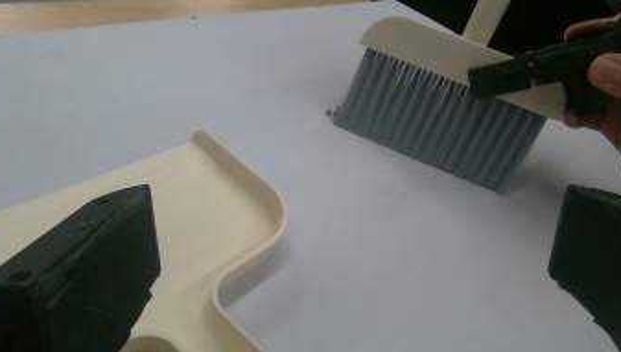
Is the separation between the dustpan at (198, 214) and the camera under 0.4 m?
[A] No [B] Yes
[B] Yes
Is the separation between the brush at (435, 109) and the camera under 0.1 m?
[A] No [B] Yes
[A] No
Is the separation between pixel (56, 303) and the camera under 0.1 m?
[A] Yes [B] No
[A] Yes
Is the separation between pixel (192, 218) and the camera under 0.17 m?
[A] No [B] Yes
[A] No
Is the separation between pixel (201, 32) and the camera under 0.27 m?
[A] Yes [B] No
[B] No
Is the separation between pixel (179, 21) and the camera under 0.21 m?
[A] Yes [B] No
[B] No
